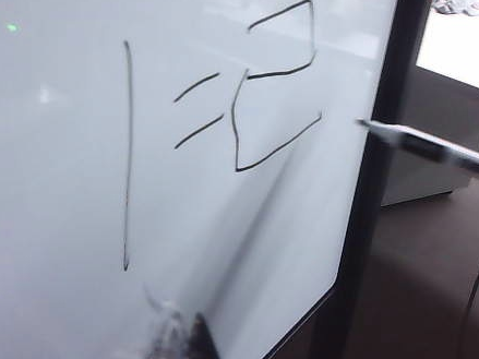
(1) For alignment with the whiteboard at (x=130, y=61), is a rightward move of the end effector required?
A: Yes B: No
Solution: B: No
(2) Along the gripper's pointing direction, would the whiteboard at (x=130, y=61) lie beyond a 9 cm advance?
A: No B: Yes
Solution: B: Yes
